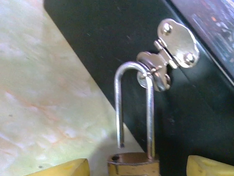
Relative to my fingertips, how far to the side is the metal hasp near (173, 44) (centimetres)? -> 1.7 cm to the right
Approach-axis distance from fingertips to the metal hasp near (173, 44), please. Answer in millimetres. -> 14 mm
